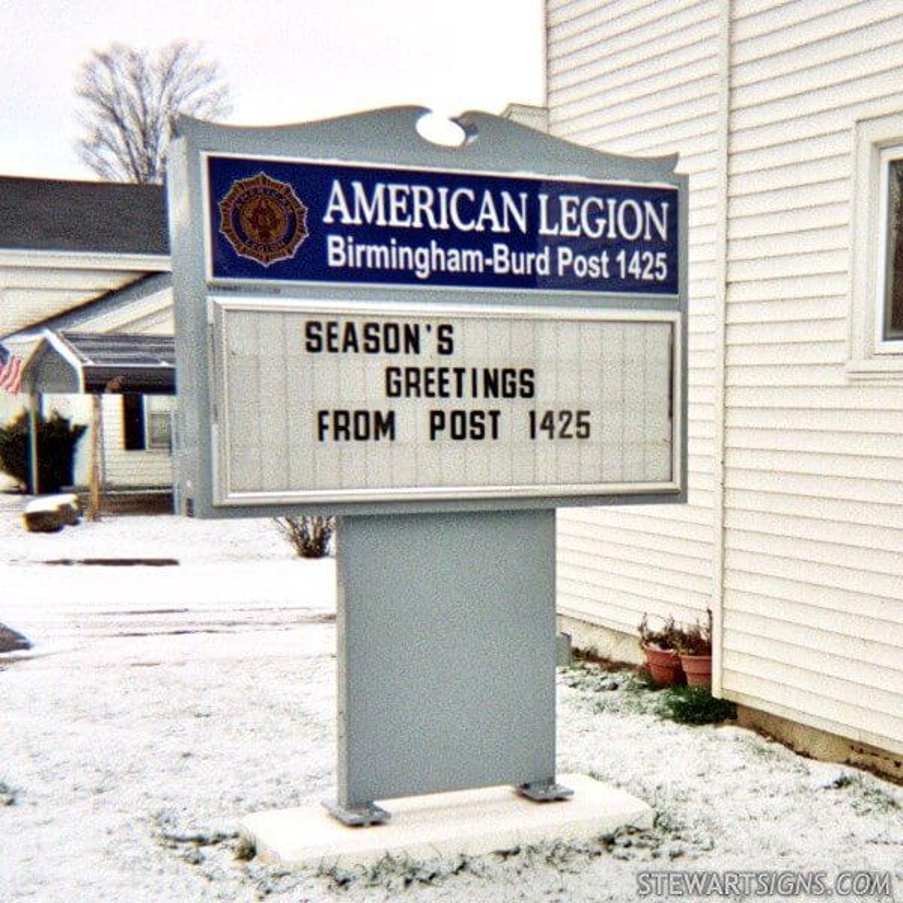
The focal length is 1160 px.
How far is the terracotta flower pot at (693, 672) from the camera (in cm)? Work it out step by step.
Opposite edges: (695, 654), (695, 688)
Actual span ≈ 22.8 cm
Span in the image = 688 − 654 = 34 px
Distance = focal length × actual span / span in the image = 1160 × 22.8 / 34 = 777.9 cm
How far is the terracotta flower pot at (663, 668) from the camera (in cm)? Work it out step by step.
Opposite edges: (651, 644), (660, 687)
Actual span ≈ 30.8 cm
Span in the image = √((660 − 651)² + (687 − 644)²) = 44 px
Distance = focal length × actual span / span in the image = 1160 × 30.8 / 44 = 812.0 cm
